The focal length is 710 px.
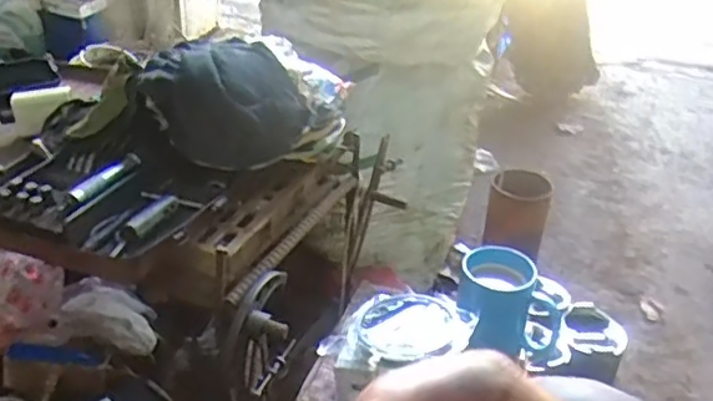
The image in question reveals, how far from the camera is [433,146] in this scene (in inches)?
44.44

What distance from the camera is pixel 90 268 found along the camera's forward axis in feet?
1.909

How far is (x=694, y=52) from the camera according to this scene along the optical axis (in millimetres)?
2042

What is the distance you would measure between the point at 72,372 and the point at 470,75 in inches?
28.87

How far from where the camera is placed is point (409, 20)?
100.7cm

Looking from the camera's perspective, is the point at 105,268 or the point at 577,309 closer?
the point at 105,268

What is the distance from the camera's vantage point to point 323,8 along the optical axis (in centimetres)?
101.1

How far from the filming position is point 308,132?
71.5cm

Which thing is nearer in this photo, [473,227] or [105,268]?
[105,268]

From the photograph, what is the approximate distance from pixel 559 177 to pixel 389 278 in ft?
2.022

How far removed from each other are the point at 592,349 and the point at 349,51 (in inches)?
21.23

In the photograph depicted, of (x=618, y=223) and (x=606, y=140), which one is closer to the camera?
(x=618, y=223)

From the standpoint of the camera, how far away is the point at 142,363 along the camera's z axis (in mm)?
908

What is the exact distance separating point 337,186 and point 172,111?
0.740 feet

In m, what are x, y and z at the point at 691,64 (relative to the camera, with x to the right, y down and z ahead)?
(0.949, -0.387, 1.999)

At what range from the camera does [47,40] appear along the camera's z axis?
1902 mm

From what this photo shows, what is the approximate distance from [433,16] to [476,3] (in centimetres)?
9.1

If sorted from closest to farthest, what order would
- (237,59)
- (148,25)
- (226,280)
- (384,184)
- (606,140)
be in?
(226,280)
(237,59)
(148,25)
(384,184)
(606,140)

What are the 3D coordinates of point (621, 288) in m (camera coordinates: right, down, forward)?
(0.458, 0.152, 1.219)

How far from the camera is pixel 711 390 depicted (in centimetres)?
102.1

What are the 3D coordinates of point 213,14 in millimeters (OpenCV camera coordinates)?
(-448, -584, 2211)

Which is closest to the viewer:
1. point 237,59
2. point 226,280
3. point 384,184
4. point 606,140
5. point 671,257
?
point 226,280

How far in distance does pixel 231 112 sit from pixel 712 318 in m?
0.867
